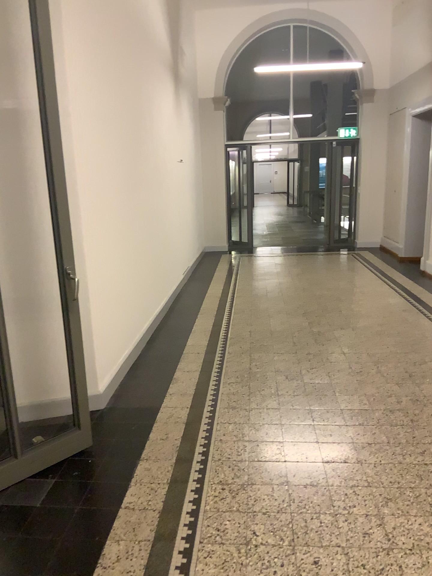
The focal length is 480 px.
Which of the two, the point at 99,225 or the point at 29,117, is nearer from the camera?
the point at 29,117

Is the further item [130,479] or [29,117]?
[29,117]

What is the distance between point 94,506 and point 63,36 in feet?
8.29

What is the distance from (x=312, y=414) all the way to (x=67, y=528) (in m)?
1.62

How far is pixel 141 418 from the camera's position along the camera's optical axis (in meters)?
3.08

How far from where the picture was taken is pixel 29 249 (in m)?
2.93

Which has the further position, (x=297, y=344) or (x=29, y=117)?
(x=297, y=344)

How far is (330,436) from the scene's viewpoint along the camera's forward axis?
2805mm

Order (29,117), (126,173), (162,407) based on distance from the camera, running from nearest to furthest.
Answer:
(29,117), (162,407), (126,173)

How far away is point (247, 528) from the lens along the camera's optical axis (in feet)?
6.87

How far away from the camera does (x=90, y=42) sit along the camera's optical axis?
3.21 metres

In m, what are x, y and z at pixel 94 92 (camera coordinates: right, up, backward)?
(-0.83, 1.31, -3.30)

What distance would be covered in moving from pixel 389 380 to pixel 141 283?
2.38 metres

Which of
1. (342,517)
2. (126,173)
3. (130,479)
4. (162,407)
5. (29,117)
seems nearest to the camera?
(342,517)

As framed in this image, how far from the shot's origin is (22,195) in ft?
9.41

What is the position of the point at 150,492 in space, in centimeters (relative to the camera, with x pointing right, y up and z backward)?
(-32, -104, -235)

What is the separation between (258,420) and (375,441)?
2.31 ft

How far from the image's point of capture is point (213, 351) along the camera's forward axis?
4230mm

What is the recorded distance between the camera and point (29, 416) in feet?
10.00

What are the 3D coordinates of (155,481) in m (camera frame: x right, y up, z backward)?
(-0.30, -1.02, -2.43)

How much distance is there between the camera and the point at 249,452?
2672mm

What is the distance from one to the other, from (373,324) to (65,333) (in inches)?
129

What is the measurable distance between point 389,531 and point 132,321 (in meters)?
2.78
